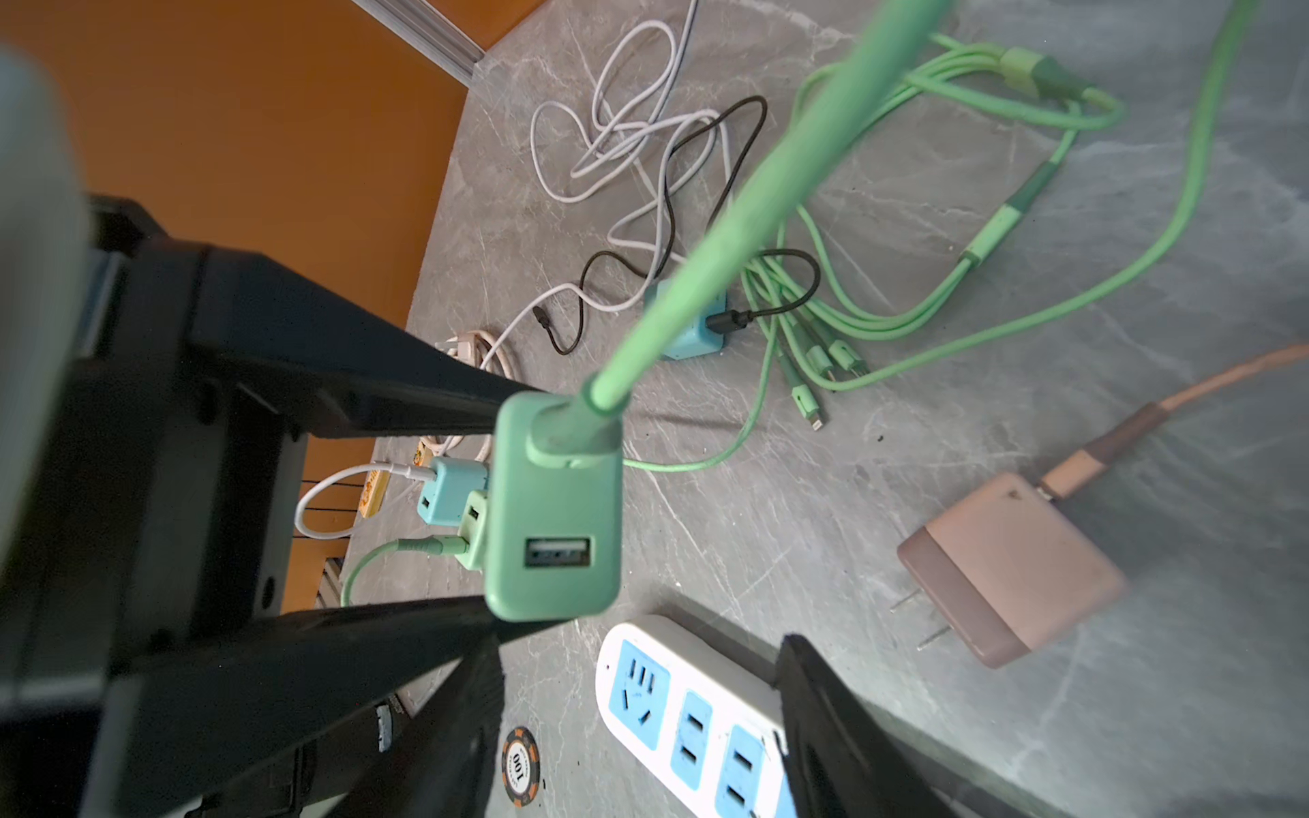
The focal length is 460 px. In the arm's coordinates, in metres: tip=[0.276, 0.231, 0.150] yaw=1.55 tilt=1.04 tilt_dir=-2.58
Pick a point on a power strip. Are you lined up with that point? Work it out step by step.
Power strip: pixel (688, 708)
Going straight down, the gripper lands at: (860, 608)
Error right in the image ≈ -0.069 m
Error up in the image ≈ -0.038 m
Image right, in the arm's axes = (cos(yaw), sin(yaw)) = (cos(1.55), sin(1.55)) = (0.021, 1.000)
Image up, in the arm's axes = (-sin(yaw), cos(yaw)) = (-1.000, 0.021)
Move = error right · image right + error up · image up = -0.069 · (0.021, 1.000) + (-0.038) · (-1.000, 0.021) = (0.037, -0.070) m
Target = tip + move = (0.276, 0.231) + (0.037, -0.070) = (0.313, 0.161) m
Length of the move = √(0.037² + (-0.070)²) = 0.079 m
Lined up (within 0.02 m)? 0.079 ≥ 0.02, so no
